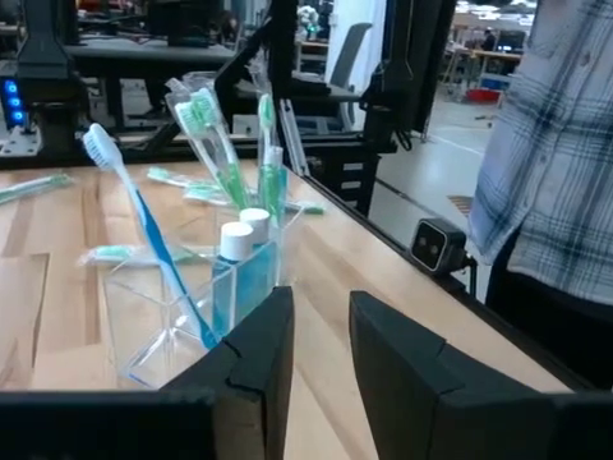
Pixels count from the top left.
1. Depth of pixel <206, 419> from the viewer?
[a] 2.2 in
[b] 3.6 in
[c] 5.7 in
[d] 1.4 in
d
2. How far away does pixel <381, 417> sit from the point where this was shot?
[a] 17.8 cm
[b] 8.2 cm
b
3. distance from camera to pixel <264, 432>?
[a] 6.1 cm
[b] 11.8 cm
a
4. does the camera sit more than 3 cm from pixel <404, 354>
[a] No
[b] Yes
b
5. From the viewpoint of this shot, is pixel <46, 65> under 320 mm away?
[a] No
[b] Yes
a
